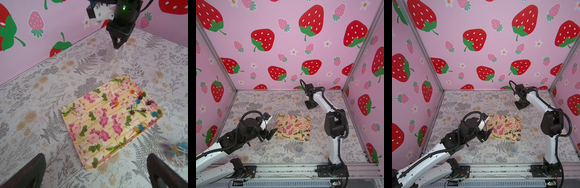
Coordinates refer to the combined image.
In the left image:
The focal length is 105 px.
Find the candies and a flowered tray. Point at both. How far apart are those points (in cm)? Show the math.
Candies: pixel (138, 101), depth ≈ 36.6 cm
Flowered tray: pixel (76, 113), depth ≈ 37.1 cm
Gap in the image plane ≈ 21.9 cm
Depth gap = 37.1 − 36.6 = 0.5 cm
Distance = √(gap in the image plane² + depth gap²) = √(21.9² + 0.5²) = 21.9 cm
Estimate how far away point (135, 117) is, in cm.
34.8
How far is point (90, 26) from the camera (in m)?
0.66
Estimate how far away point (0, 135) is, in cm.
35.6
